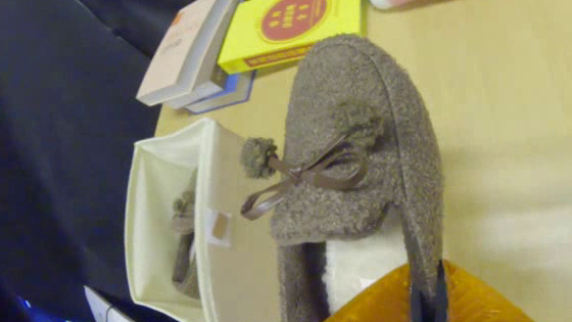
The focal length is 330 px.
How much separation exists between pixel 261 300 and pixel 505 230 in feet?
0.974

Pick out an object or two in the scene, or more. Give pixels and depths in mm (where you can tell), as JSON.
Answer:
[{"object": "yellow carton", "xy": [293, 18], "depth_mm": 534}, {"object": "brown fuzzy slipper", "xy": [356, 153]}, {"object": "cream storage box", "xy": [159, 225]}]

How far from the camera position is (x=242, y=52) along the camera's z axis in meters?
0.560

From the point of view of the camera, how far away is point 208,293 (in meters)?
0.298

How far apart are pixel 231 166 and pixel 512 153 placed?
0.330 meters

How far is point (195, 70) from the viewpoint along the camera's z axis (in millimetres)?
612

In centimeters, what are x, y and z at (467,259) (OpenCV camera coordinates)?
(18.2, 12.9, 30.4)

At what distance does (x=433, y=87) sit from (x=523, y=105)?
0.126 meters

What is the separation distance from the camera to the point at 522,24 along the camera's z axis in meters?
0.339

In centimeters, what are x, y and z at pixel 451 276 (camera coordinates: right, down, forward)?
(6.3, 5.9, 11.9)

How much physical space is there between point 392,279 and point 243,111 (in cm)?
51.1

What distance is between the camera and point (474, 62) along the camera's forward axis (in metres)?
0.370

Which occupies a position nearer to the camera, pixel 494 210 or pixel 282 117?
pixel 494 210

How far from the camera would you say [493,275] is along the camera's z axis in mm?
280

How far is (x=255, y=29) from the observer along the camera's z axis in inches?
22.42

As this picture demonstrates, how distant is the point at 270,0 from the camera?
0.587m

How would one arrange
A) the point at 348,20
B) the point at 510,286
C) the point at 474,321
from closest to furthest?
the point at 474,321, the point at 510,286, the point at 348,20

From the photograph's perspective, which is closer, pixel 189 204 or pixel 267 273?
pixel 267 273
